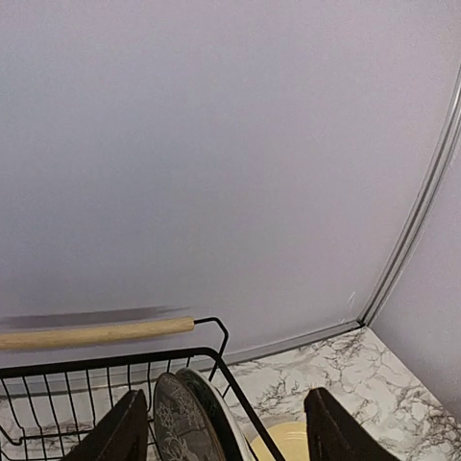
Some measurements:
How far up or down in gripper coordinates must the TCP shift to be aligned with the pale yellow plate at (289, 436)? down 38.2 cm
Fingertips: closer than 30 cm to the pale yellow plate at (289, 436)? no
